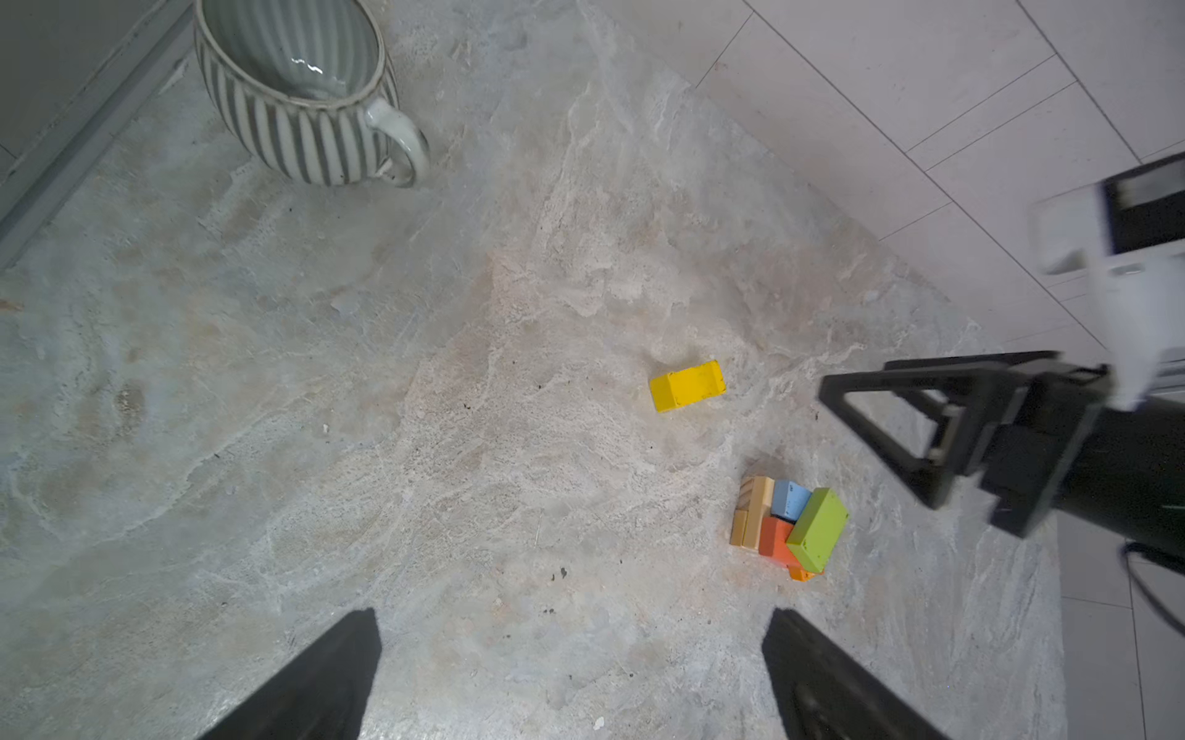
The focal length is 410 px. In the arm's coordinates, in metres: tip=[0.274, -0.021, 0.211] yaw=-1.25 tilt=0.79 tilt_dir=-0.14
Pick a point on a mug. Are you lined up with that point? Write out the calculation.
Mug: at (298, 75)
Going straight down, the gripper lands at: (441, 543)
Error right in the image: about -0.112 m
Error up in the image: about 0.281 m
Image right, in the arm's axes = (cos(yaw), sin(yaw)) = (cos(-1.25), sin(-1.25)) = (0.315, -0.949)
Image up, in the arm's axes = (-sin(yaw), cos(yaw)) = (0.949, 0.315)
Move = error right * image right + error up * image up = -0.112 * (0.315, -0.949) + 0.281 * (0.949, 0.315) = (0.231, 0.195) m
Target = tip + move = (0.274, -0.021) + (0.231, 0.195) = (0.505, 0.174) m
Distance to move = sqrt(0.231^2 + 0.195^2) = 0.302 m
Lined up (within 0.02 m)? 0.302 >= 0.02, so no
